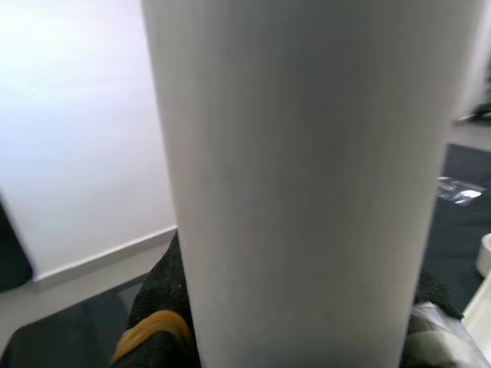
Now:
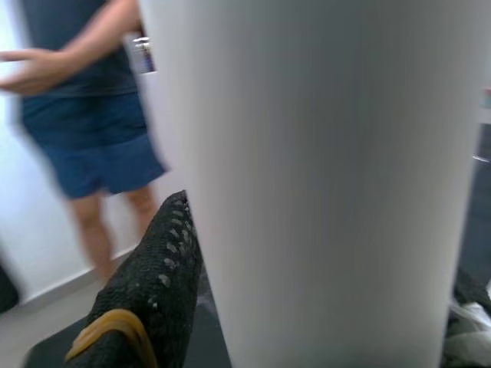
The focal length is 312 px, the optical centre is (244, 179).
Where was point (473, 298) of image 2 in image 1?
on the gripper
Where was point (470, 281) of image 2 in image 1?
on the gripper
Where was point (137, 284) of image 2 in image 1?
on the gripper
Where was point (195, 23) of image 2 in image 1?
out of view
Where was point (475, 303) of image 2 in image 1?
on the gripper
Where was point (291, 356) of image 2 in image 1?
out of view
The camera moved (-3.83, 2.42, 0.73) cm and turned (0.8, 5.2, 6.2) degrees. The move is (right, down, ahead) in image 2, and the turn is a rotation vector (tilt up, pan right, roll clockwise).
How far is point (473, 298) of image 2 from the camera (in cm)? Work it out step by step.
Same point in image 1: it moves with the camera, so can't triangulate
Depth by eye: about 6.3 cm
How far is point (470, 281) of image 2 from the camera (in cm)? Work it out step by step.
Same point in image 1: it moves with the camera, so can't triangulate
Depth by eye: about 6.6 cm
